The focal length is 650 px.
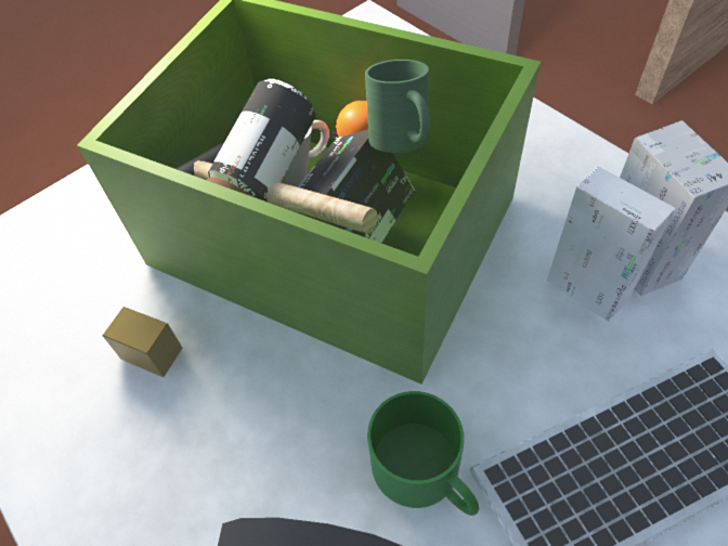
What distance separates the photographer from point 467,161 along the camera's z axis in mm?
842

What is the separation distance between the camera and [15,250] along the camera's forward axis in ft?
2.871

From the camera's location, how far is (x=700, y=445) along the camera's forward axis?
26.03 inches

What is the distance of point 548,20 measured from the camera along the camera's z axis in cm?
211.5

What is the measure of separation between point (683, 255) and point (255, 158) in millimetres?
480

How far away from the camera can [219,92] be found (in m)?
0.844

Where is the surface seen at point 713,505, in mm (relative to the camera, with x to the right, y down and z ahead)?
(331, 221, 633)

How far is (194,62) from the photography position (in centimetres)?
77.6

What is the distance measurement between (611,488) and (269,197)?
0.449 m

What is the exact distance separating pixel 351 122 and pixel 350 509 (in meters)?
0.447

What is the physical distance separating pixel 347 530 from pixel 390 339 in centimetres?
41.3

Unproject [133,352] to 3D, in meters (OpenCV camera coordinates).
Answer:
(-0.262, 0.090, 0.719)

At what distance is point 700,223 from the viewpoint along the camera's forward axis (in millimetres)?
688

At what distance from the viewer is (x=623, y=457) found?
65.8cm

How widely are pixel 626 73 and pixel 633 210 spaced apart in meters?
1.501

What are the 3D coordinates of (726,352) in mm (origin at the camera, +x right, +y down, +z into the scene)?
(398, 88, 735)

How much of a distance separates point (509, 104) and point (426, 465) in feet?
1.244

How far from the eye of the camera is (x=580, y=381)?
2.375 feet
